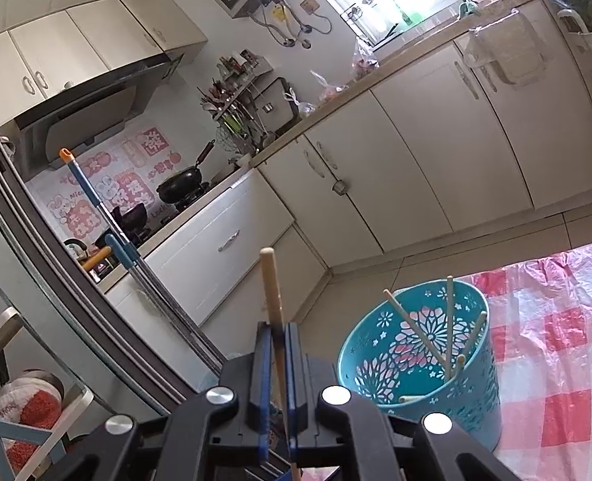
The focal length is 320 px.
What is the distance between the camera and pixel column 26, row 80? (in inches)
Estimated at 38.4 in.

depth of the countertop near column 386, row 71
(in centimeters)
Close to 98.8 cm.

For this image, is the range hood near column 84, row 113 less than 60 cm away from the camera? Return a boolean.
false

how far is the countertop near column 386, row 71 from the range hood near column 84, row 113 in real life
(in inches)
Around 54.2 in, point to point.

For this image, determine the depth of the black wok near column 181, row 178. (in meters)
Roughly 1.546 m.

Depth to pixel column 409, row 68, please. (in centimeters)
Estimated at 93.6 cm.

